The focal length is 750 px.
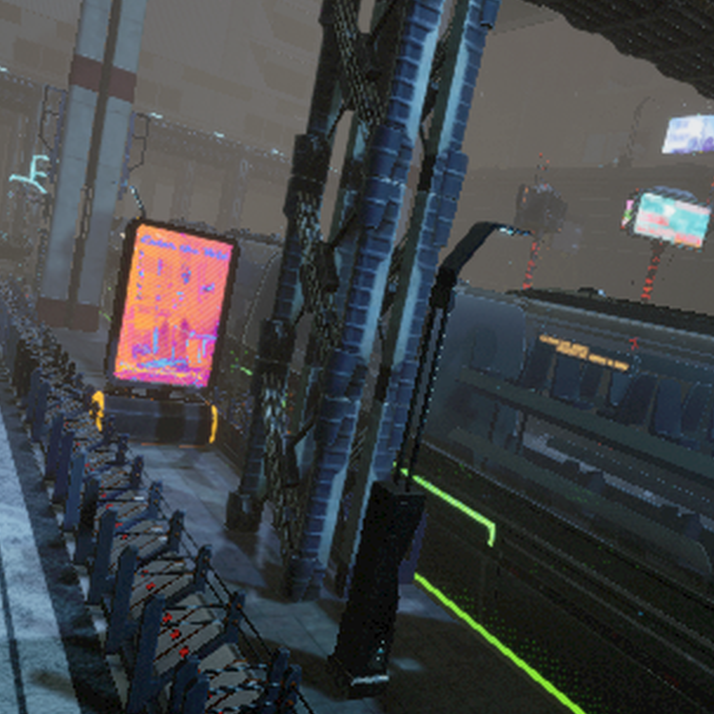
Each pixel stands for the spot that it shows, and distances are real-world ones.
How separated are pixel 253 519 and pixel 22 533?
3364 mm

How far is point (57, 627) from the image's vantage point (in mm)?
9160

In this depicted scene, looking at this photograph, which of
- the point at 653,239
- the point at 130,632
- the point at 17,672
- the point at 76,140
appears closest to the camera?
the point at 17,672

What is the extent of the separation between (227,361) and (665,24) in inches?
555

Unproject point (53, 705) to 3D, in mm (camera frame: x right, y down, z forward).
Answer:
(-2943, 3472, 7697)

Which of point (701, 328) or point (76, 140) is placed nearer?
point (701, 328)

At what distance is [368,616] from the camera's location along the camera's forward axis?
27.7 ft

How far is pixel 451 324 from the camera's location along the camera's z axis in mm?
13652

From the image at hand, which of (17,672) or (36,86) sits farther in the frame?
(36,86)

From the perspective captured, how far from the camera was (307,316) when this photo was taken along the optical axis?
718 inches

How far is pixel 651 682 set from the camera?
26.7 feet

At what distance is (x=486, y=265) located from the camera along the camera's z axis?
172ft

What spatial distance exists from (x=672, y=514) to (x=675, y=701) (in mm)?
3264

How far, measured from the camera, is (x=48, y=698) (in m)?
7.80

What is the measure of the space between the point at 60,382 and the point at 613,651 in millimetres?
14623

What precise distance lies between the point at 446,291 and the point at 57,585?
641cm

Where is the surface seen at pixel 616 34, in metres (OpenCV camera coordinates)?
(5.03, -6.13, 14.23)

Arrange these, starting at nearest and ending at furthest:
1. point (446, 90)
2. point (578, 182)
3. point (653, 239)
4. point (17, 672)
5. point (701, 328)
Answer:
point (17, 672), point (701, 328), point (446, 90), point (653, 239), point (578, 182)

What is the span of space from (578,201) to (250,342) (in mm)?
30386

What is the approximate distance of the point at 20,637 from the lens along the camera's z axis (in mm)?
8841

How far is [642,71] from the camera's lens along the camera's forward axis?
6267cm

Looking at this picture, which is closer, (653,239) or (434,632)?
(434,632)

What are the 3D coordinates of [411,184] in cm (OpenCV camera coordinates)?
(285, -815, 3657)
